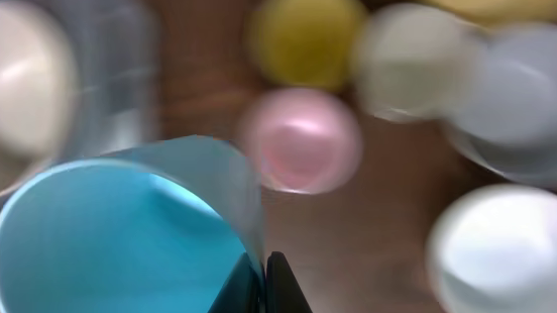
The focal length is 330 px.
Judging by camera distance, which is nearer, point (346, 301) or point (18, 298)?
point (18, 298)

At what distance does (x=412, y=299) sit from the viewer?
30.0 cm

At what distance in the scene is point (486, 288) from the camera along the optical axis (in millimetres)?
293

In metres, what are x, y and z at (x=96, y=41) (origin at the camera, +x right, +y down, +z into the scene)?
(-0.197, -0.124, 0.340)

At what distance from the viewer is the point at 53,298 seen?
0.340 feet

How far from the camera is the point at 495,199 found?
29.6 cm

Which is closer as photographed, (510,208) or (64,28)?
(510,208)

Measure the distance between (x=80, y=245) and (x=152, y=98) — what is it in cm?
25.8

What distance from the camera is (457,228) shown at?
0.30 meters

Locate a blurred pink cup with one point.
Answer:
(302, 138)

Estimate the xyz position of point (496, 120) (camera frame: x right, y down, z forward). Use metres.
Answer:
(0.195, -0.032, 0.304)

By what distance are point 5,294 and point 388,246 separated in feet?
0.94

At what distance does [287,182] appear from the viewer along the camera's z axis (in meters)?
0.26

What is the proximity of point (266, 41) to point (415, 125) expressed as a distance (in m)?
0.16

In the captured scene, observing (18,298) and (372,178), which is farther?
(372,178)

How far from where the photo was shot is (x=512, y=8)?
30.9 centimetres

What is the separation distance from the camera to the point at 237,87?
34.0 centimetres

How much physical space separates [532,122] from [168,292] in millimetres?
329

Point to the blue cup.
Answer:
(111, 251)
